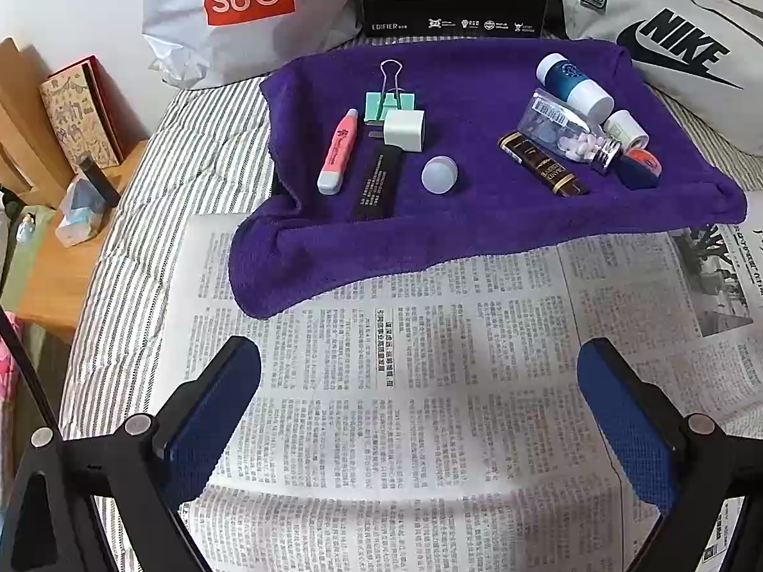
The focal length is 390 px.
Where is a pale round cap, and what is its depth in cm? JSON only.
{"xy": [440, 174], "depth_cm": 26.5}
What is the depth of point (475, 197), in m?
0.280
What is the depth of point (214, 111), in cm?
35.7
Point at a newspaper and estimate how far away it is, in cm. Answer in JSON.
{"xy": [426, 426], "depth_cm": 19.5}
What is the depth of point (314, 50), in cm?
38.4
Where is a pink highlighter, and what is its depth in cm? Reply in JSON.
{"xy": [337, 159], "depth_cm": 28.7}
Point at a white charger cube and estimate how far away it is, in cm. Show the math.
Pixel: (405, 131)
Edges: (382, 129), (423, 131)
Span in pixels = sqrt((423 - 382)^2 + (131 - 129)^2) = 41 px
Real span ≈ 3.1 cm
Distance = focal length * real span / span in pixels = 390 * 3.1 / 41 = 29.5 cm
